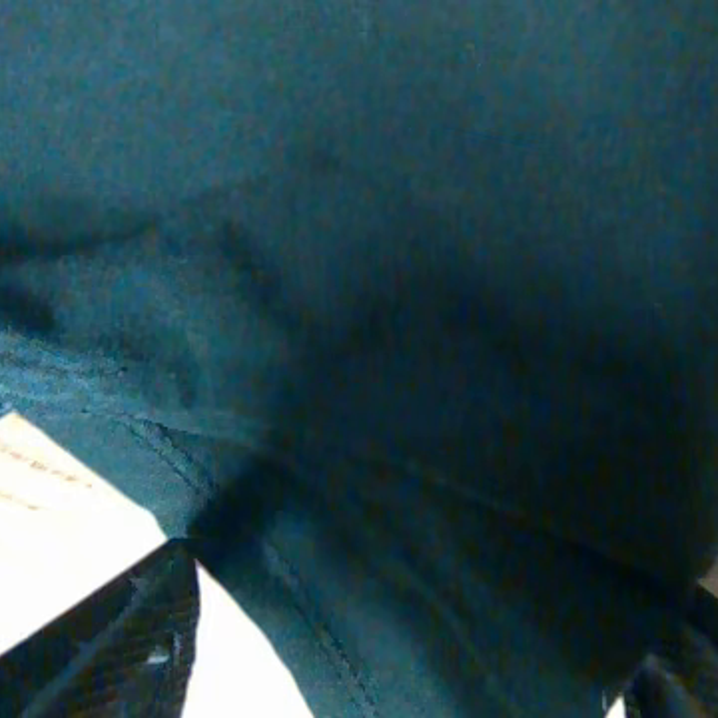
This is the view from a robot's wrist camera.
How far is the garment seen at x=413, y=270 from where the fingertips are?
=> 0.047 m from the fingertips.
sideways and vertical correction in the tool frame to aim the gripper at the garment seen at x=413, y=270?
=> Go 0.001 m to the right and 0.044 m up.
